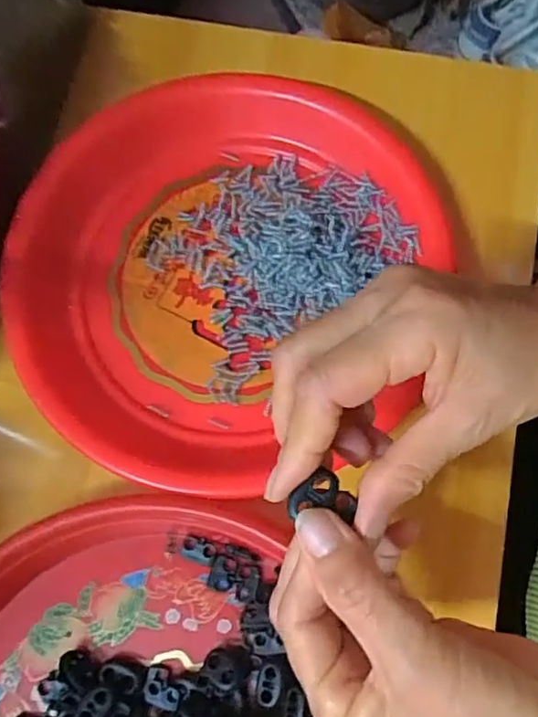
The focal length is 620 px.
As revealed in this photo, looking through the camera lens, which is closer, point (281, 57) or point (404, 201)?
point (404, 201)

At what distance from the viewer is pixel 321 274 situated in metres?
0.34

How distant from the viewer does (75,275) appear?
0.36 meters

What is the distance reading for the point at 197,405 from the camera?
0.34 metres

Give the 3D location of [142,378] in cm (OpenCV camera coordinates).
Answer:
(-6.8, 1.2, 34.6)

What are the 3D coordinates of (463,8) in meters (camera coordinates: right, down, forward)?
(0.268, -0.474, 0.867)

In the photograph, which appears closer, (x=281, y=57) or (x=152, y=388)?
(x=152, y=388)

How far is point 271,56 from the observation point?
1.321 feet

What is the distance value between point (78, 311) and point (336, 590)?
0.751 feet

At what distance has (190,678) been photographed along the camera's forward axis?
0.967ft

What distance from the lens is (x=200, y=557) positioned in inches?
12.27

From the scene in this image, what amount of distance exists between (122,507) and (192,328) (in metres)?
0.10

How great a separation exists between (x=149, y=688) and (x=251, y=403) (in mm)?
149

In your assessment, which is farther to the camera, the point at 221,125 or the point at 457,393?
the point at 221,125

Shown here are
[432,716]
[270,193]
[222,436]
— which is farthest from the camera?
[270,193]

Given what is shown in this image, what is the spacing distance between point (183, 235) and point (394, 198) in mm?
120

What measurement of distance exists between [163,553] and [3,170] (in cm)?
21.3

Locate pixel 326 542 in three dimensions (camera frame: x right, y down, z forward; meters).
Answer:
(0.019, 0.062, 0.203)

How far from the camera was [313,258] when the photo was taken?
338 millimetres

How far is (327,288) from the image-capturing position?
0.34 meters

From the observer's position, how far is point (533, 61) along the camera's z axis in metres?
0.82

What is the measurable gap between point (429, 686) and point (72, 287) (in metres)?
0.28

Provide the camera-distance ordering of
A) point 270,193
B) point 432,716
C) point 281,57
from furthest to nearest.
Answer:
point 281,57, point 270,193, point 432,716
